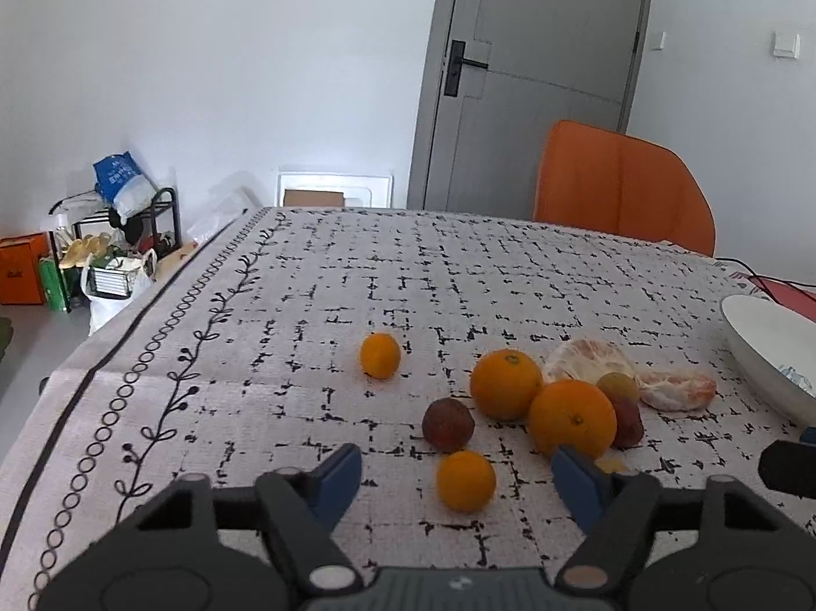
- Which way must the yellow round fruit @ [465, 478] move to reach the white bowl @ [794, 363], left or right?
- right
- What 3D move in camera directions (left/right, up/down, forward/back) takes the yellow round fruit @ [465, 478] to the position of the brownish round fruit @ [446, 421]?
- 0.8 cm left, 1.9 cm up, 2.8 cm forward
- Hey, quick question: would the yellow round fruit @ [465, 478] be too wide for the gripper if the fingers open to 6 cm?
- no
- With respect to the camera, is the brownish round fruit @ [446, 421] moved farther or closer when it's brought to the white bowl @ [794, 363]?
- farther
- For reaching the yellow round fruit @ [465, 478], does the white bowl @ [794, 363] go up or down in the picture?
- down
